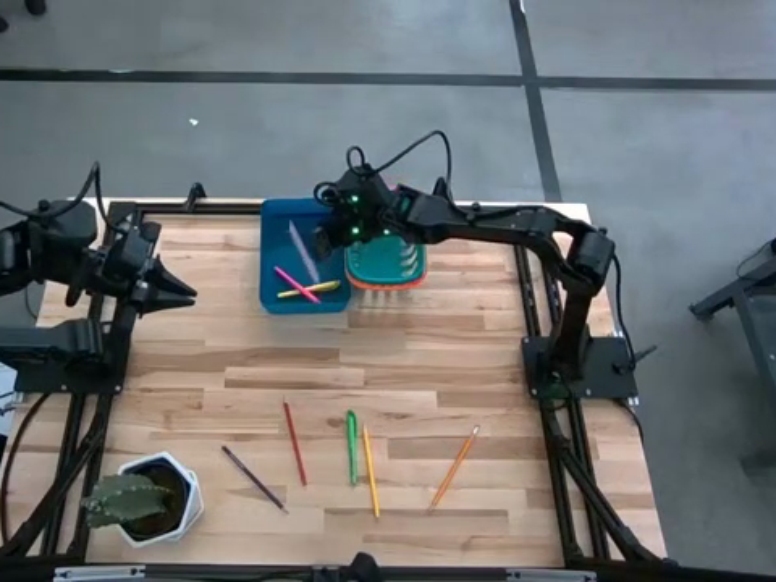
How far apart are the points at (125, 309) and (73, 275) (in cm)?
8.5
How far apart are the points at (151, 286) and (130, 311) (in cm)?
5.0
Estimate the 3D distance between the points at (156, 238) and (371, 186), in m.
0.33
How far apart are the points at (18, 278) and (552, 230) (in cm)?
69.5
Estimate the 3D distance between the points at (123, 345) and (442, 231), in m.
0.49
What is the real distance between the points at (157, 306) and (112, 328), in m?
0.09
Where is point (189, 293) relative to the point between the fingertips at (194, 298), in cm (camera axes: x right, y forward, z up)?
-0.7, -0.2, 0.7
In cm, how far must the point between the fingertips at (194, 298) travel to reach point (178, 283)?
3.2
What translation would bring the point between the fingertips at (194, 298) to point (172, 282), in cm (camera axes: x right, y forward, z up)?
-2.9, -1.6, 2.3
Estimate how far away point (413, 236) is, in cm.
80.7
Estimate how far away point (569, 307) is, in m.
0.80
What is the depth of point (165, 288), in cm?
75.3
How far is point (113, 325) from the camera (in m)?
0.65
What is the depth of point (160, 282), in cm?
74.2
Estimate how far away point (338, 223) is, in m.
0.91
